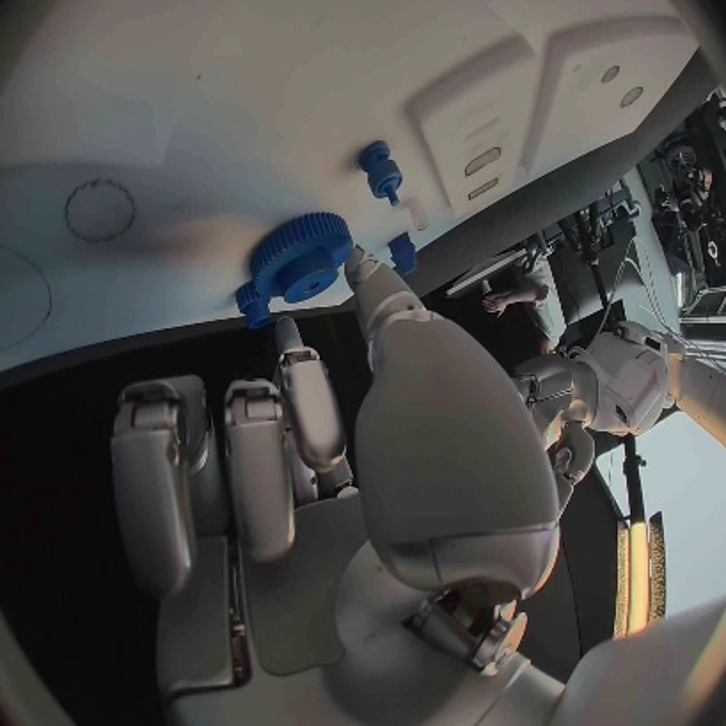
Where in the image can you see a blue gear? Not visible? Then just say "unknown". [302, 258]
